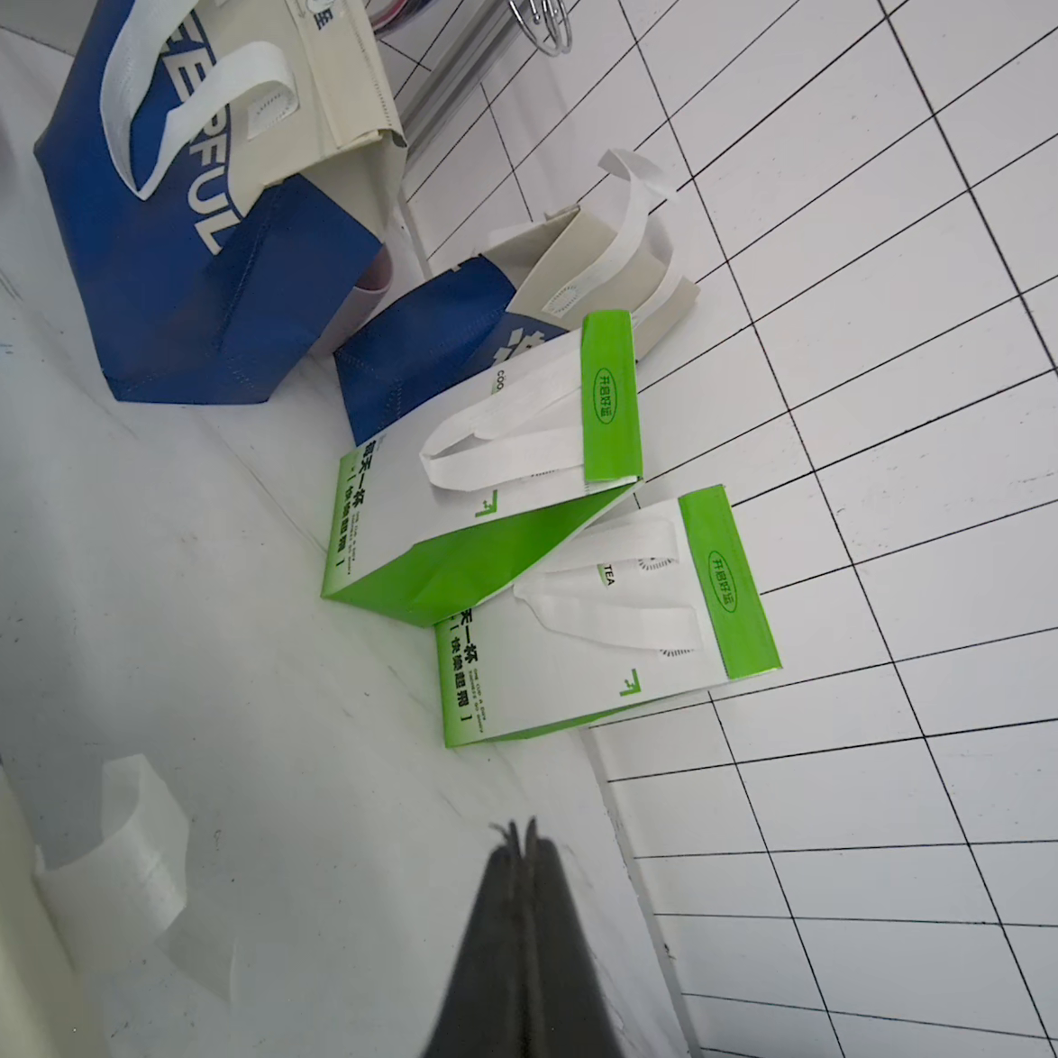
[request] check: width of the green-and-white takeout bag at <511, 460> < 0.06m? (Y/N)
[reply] N.
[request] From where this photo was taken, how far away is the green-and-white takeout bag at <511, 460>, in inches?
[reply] 13.9in.
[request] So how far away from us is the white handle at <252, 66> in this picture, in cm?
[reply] 29.0cm.
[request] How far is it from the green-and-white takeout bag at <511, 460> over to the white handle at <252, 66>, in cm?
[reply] 21.9cm.
